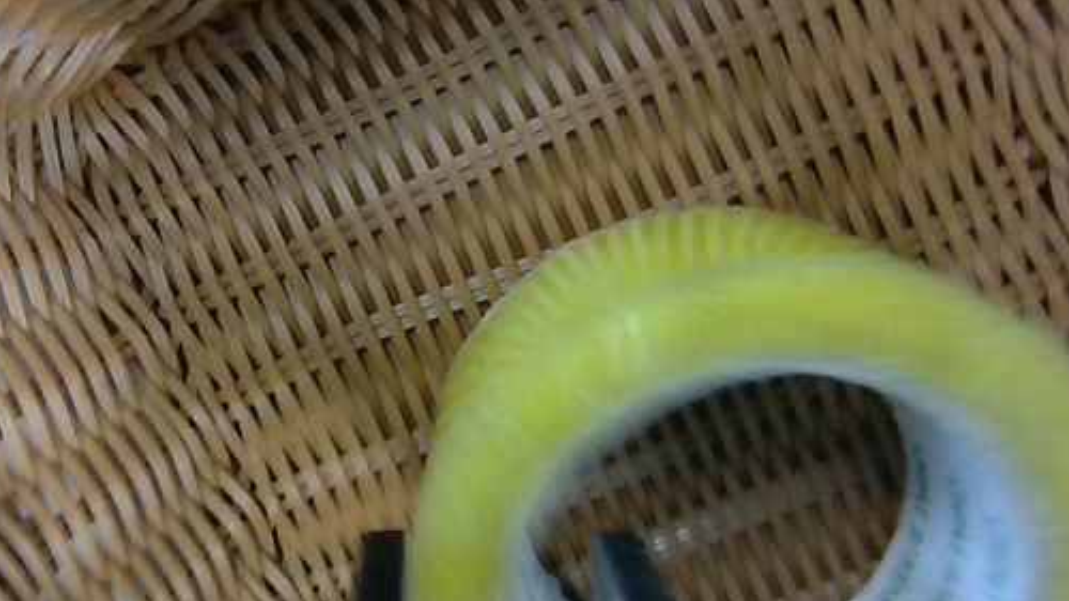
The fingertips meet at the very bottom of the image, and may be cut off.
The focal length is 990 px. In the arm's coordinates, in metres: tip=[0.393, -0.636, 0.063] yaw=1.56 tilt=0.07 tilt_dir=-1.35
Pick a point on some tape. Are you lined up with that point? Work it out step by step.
Tape: at (659, 311)
Spot straight below the gripper: (501, 593)
Error right in the image ~ 0.025 m
Error up in the image ~ 0.046 m
Image right, in the arm's axes = (cos(yaw), sin(yaw)) = (cos(1.56), sin(1.56)) = (0.011, 1.000)
Image up, in the arm's axes = (-sin(yaw), cos(yaw)) = (-1.000, 0.011)
Move = error right * image right + error up * image up = 0.025 * (0.011, 1.000) + 0.046 * (-1.000, 0.011) = (-0.046, 0.026) m
Target = tip + move = (0.393, -0.636) + (-0.046, 0.026) = (0.347, -0.610) m
Length of the move = sqrt((-0.046)**2 + 0.026**2) = 0.053 m
Lined up (within 0.02 m)? 0.053 >= 0.02, so no
